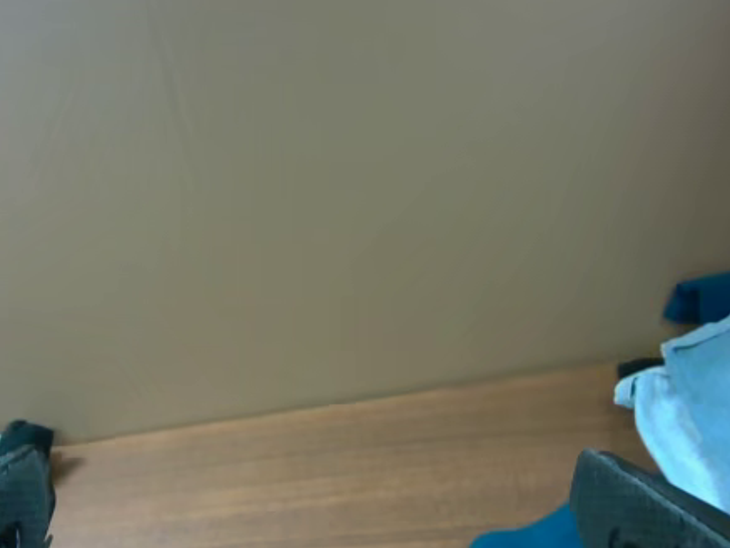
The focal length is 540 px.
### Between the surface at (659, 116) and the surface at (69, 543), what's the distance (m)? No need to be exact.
Around 0.72 m, point to point.

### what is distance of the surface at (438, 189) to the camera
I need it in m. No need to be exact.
It's 0.57 m away.

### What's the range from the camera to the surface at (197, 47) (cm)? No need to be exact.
Its depth is about 53 cm.

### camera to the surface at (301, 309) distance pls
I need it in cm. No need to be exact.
Roughly 63 cm from the viewpoint.

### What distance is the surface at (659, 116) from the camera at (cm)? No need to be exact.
Depth: 54 cm.

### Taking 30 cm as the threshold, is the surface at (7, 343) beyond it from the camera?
Yep.

